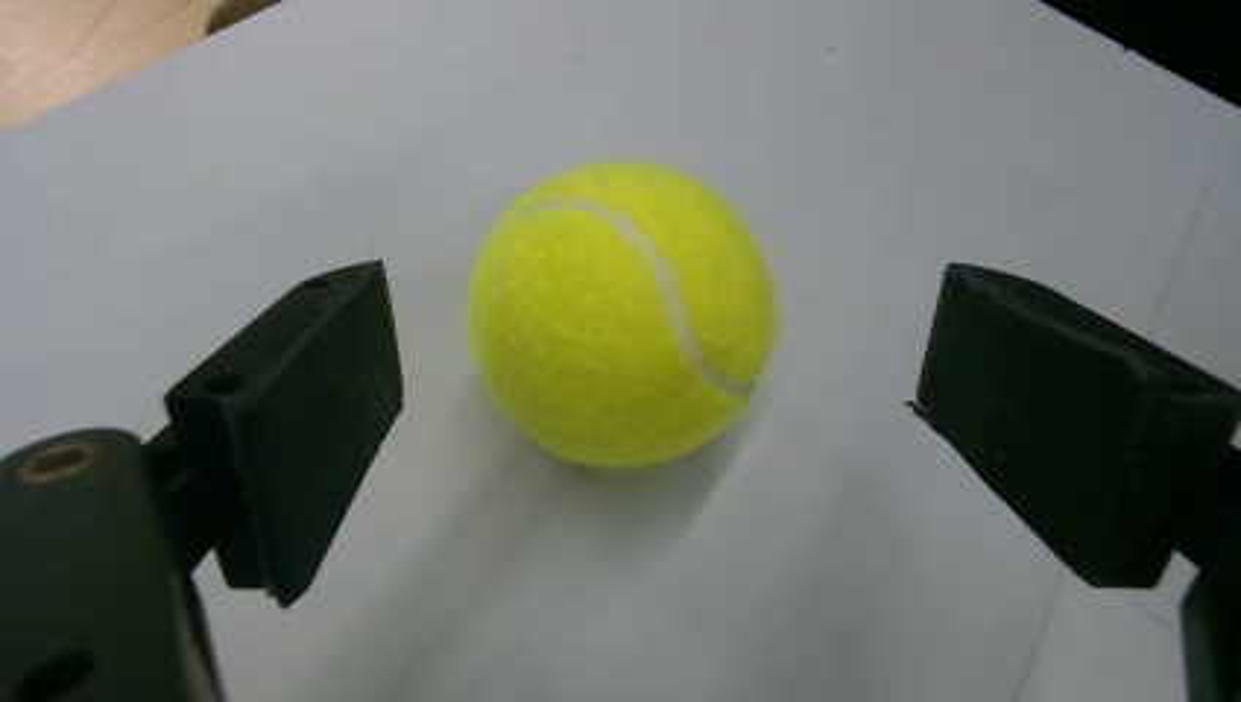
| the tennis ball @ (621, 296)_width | 61 mm |
